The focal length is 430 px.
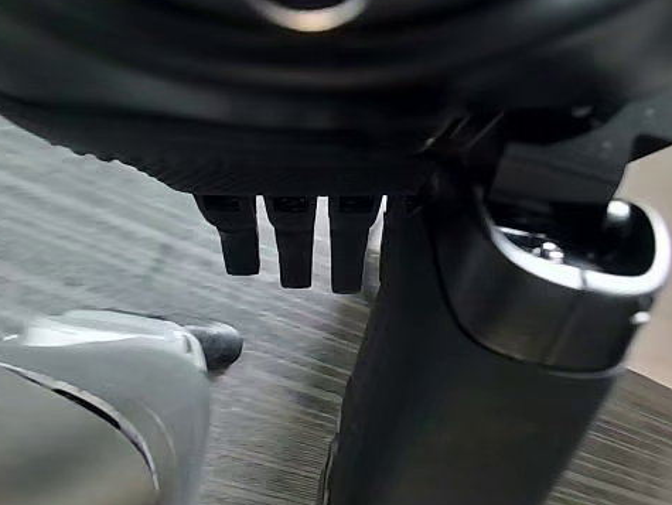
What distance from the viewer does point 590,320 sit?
0.222 ft

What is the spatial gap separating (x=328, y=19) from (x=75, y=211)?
1.983 ft

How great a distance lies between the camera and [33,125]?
0.063 m

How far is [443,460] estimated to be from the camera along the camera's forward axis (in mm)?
87

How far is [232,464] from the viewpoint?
587mm

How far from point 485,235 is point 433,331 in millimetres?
21

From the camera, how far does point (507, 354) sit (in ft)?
0.240

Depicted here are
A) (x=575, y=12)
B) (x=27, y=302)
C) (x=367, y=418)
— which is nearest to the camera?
(x=575, y=12)

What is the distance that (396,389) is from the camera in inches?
3.46

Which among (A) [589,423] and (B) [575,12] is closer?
(B) [575,12]

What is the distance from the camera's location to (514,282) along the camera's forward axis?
0.221ft

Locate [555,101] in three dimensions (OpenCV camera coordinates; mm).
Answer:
(31, -21, 61)

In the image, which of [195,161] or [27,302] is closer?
[195,161]

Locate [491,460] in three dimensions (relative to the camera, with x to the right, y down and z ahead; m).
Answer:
(0.031, 0.041, 0.085)

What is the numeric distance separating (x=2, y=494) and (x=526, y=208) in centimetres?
15.4

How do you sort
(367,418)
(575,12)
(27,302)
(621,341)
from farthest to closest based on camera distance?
1. (27,302)
2. (367,418)
3. (621,341)
4. (575,12)

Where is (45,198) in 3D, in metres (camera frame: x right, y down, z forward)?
(-0.364, -0.067, 0.548)

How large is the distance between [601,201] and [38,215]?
631 mm

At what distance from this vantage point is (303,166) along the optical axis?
2.88 inches

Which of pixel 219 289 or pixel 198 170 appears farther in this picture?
pixel 219 289

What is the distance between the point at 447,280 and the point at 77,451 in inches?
5.81

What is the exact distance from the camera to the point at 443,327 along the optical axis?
0.077m
